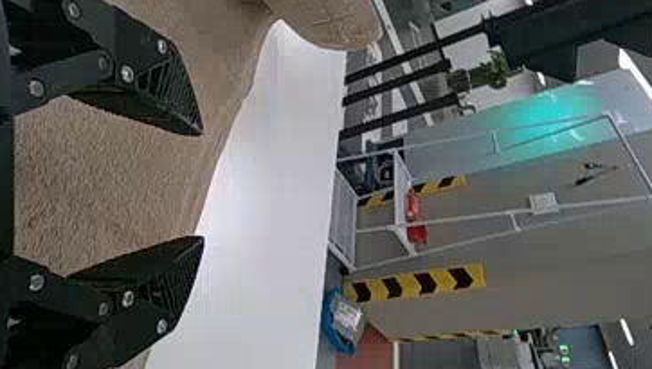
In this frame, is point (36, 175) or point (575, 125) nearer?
point (36, 175)

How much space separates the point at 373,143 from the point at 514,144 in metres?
1.132

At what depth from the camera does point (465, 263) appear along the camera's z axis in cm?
203.9

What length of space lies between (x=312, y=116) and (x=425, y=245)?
1.757m

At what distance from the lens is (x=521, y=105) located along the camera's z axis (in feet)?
8.241

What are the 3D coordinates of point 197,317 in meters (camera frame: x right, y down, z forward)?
(-0.099, 0.103, 0.306)

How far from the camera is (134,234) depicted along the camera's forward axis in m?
0.284

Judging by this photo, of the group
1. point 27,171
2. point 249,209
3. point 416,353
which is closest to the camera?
point 27,171

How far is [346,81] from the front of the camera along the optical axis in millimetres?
2241

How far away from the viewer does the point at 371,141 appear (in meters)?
3.208

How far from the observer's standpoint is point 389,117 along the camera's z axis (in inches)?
90.54

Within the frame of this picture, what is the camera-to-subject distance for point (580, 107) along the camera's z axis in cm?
229.5

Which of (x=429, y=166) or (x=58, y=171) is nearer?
(x=58, y=171)

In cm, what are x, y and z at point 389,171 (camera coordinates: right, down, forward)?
(45.6, -9.0, 276.2)

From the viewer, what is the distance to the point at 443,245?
6.988ft

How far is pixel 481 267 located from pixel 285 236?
1807 mm

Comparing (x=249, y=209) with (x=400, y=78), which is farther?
(x=400, y=78)

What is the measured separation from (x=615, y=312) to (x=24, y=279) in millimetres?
2729

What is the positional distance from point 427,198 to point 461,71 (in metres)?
9.711

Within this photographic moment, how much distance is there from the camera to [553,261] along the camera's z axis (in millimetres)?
1829

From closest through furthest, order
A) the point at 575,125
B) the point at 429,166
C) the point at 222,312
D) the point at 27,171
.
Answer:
the point at 27,171 < the point at 222,312 < the point at 575,125 < the point at 429,166

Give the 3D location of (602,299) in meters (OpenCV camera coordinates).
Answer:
(1.486, 0.620, 2.027)

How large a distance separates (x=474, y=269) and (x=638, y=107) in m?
1.337
